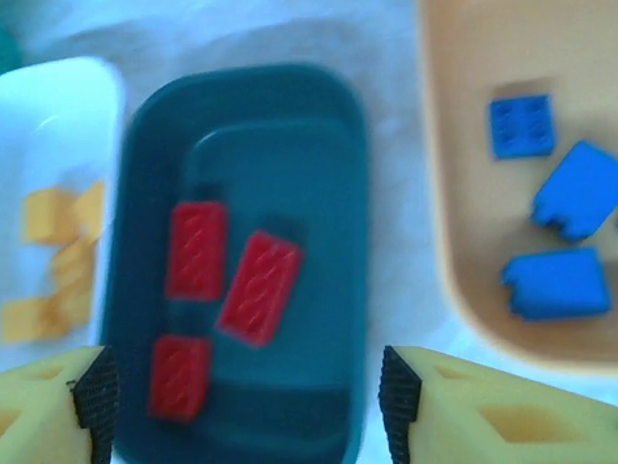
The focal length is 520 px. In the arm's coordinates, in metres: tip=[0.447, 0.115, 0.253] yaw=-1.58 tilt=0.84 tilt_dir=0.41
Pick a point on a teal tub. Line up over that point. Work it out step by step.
Teal tub: at (333, 290)
Spot straight below the gripper: (418, 344)
Error right in the picture: about -0.050 m
Error up in the picture: about 0.034 m
Picture right, in the arm's axes = (cos(yaw), sin(yaw)) = (cos(-1.58), sin(-1.58)) = (-0.009, -1.000)
Picture up, in the arm's axes = (-sin(yaw), cos(yaw)) = (1.000, -0.009)
Move = error right * picture right + error up * picture up = -0.050 * (-0.009, -1.000) + 0.034 * (1.000, -0.009) = (0.034, 0.050) m
Target = tip + move = (0.447, 0.115) + (0.034, 0.050) = (0.481, 0.165) m
Distance to move = sqrt(0.034^2 + 0.050^2) = 0.060 m
Lined up before moving (within 0.02 m)? 0.060 >= 0.02, so no
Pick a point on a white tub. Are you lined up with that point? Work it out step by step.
White tub: at (0, 160)
Spot straight below the gripper: (418, 344)
Error right in the picture: about -0.331 m
Error up in the picture: about 0.154 m
Picture right, in the arm's axes = (cos(yaw), sin(yaw)) = (cos(-1.58), sin(-1.58)) = (-0.009, -1.000)
Picture up, in the arm's axes = (-sin(yaw), cos(yaw)) = (1.000, -0.009)
Move = error right * picture right + error up * picture up = -0.331 * (-0.009, -1.000) + 0.154 * (1.000, -0.009) = (0.157, 0.330) m
Target = tip + move = (0.447, 0.115) + (0.157, 0.330) = (0.604, 0.445) m
Distance to move = sqrt(0.157^2 + 0.330^2) = 0.365 m
Lined up (within 0.02 m)? 0.365 >= 0.02, so no
